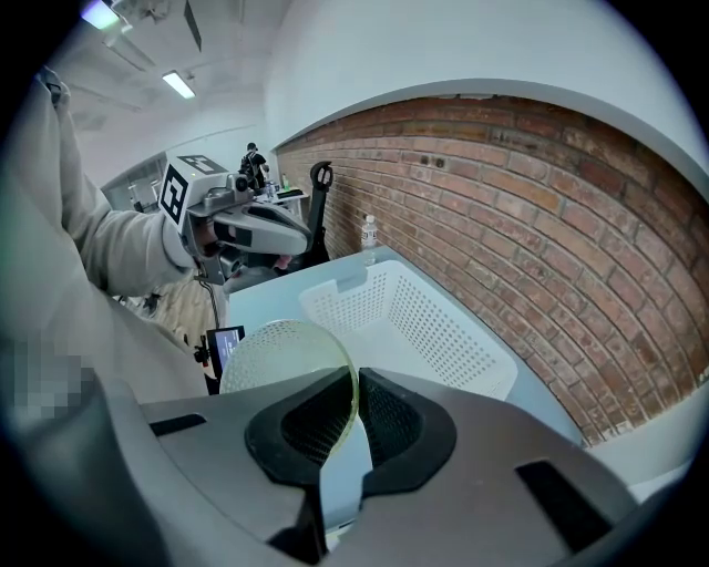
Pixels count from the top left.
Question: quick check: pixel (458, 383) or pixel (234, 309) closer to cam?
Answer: pixel (458, 383)

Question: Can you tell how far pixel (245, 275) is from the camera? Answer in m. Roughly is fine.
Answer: 0.96

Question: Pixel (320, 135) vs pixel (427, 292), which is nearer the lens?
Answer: pixel (427, 292)

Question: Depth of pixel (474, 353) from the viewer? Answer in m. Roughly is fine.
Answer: 0.27

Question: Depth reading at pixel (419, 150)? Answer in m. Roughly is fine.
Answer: 0.51

